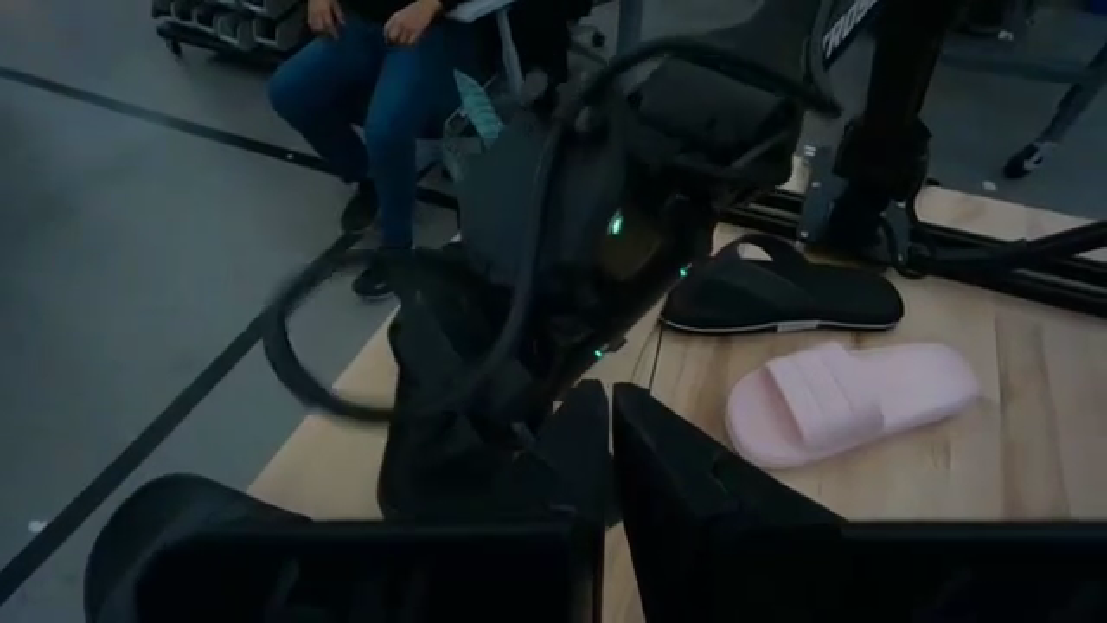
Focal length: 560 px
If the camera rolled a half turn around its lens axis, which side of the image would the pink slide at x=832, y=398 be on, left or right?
Left.
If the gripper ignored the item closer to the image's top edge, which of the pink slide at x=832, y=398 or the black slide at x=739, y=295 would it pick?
The pink slide.
